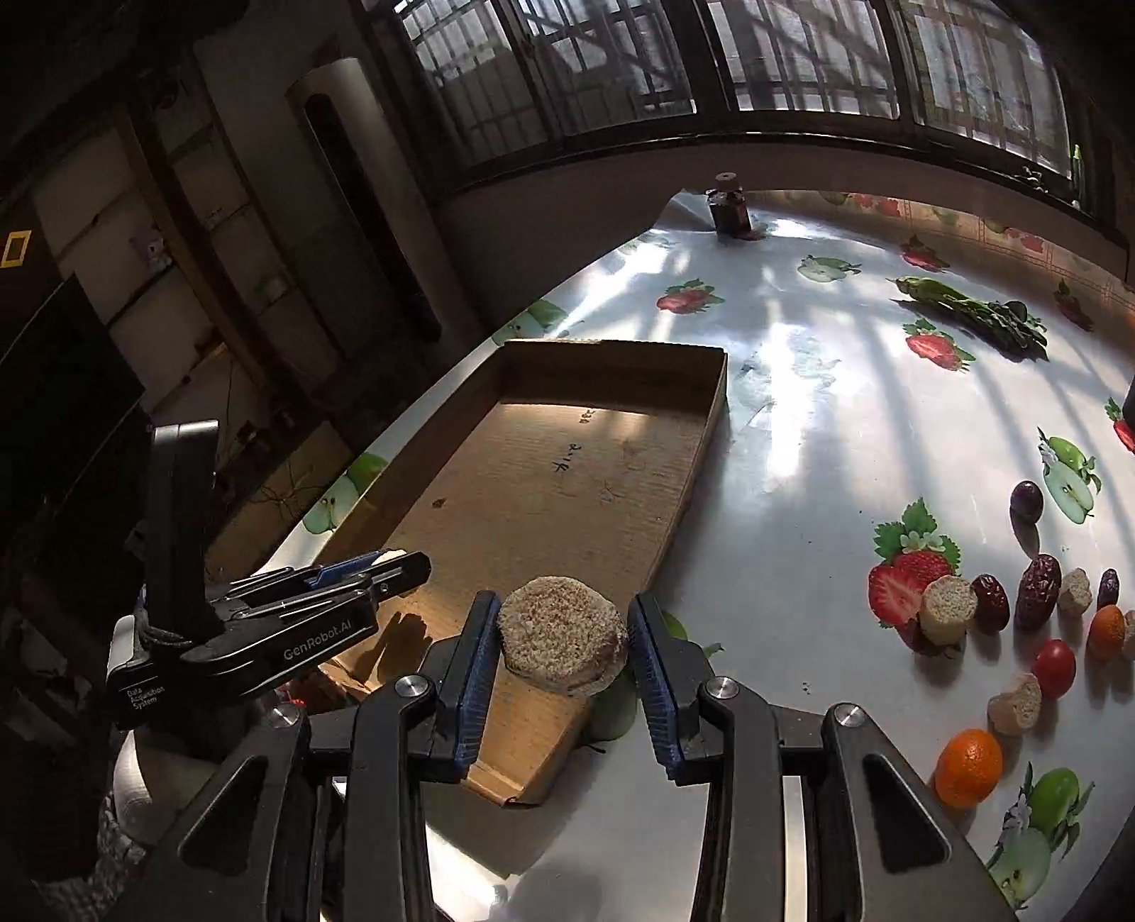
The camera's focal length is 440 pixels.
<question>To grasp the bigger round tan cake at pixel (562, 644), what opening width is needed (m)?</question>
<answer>About 0.037 meters.</answer>
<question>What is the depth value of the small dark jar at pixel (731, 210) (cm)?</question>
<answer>About 50.9 centimeters.</answer>
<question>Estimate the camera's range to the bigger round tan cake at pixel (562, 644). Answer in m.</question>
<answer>About 0.107 meters.</answer>
